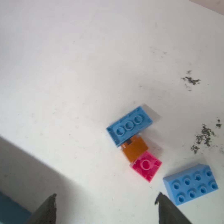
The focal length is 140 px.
How far does the hand need to go straight ahead to be even with the blue brick seen at x=129, y=126?
12.8 centimeters

Checking alignment with the blue brick seen at x=129, y=126: does the arm go left or right?
Right

